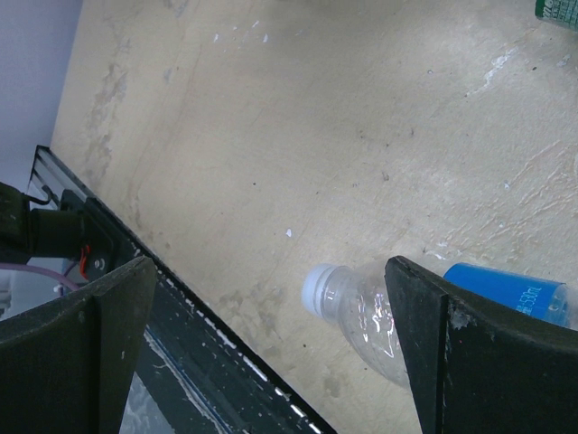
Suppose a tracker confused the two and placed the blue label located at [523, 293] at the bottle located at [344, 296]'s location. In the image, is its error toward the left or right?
left
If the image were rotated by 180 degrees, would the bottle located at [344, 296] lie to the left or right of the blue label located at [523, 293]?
right
